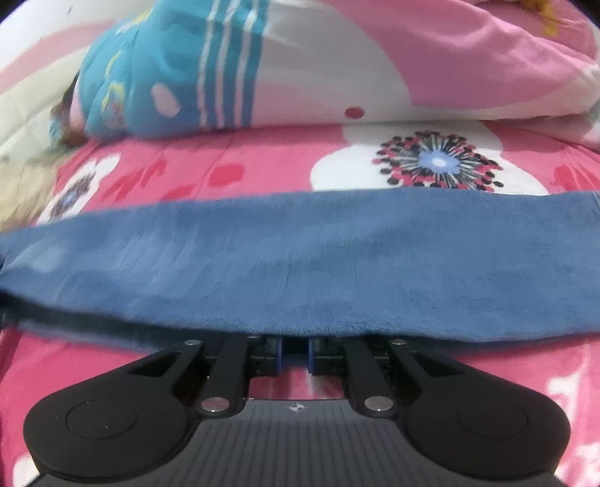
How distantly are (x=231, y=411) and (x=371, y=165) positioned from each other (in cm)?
25.5

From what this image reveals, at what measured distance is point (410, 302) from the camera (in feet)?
0.44

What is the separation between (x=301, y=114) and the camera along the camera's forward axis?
0.969ft

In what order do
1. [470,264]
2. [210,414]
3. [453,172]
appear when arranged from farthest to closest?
1. [453,172]
2. [470,264]
3. [210,414]

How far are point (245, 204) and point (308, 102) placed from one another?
148 millimetres

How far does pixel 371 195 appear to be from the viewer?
0.672ft

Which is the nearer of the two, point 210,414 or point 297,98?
point 210,414

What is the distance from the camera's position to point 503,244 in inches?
5.71

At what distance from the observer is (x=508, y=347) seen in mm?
110

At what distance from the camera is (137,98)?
13.49 inches

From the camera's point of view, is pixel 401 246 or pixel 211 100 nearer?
pixel 401 246

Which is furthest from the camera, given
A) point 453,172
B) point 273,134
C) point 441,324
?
point 273,134

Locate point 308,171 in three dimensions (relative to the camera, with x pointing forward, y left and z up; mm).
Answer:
(273, -9, 88)

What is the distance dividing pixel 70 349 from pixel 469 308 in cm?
26.6

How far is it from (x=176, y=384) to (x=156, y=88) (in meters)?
0.40

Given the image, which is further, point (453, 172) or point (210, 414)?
point (453, 172)

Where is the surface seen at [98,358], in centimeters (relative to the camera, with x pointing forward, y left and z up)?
(14.7, 13.7, -6.9)

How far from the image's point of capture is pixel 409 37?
0.597ft

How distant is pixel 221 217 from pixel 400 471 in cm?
21.4

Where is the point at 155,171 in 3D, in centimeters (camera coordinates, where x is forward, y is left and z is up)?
(35.4, 20.9, 12.7)

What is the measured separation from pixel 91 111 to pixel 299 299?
0.67 m

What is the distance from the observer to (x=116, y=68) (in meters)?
0.39

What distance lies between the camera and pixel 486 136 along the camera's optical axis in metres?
0.26
